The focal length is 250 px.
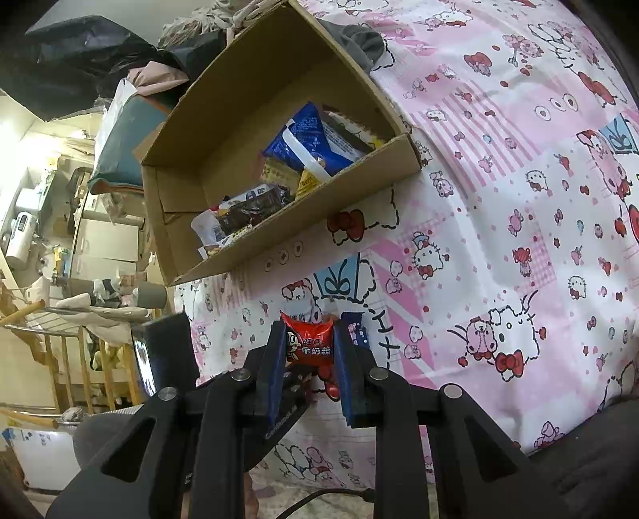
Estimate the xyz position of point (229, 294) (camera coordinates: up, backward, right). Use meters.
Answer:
(-0.039, -0.324, -0.110)

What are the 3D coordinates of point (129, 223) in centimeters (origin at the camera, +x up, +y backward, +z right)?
(48.2, -226.1, -207.2)

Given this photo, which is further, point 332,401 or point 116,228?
point 116,228

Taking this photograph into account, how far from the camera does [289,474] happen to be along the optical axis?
0.731 ft

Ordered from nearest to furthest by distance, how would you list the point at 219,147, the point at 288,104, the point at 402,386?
1. the point at 402,386
2. the point at 288,104
3. the point at 219,147

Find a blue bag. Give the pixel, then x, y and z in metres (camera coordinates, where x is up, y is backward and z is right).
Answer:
(307,144), at (0.102, -0.190, -0.002)

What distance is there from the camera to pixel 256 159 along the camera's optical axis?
11.06 inches

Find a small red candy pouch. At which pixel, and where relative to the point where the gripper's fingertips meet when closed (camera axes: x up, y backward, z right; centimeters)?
(309,339), offset (0.1, 1.5, -0.1)

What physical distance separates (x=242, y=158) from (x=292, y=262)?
157 mm

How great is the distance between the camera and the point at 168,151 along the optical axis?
0.266 m

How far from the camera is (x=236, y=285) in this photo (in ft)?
1.041

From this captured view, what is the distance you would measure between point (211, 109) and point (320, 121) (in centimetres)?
14.1

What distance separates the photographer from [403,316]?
0.183m

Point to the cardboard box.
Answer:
(319,208)

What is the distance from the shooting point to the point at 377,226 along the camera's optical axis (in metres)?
0.210

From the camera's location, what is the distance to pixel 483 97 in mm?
138

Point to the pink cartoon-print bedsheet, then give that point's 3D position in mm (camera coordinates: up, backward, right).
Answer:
[499,199], at (48, -136, 138)

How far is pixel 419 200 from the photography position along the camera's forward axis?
0.188 m

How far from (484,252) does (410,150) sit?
0.297ft

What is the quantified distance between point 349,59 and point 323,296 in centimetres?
20.0

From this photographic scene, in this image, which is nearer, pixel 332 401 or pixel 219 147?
pixel 332 401
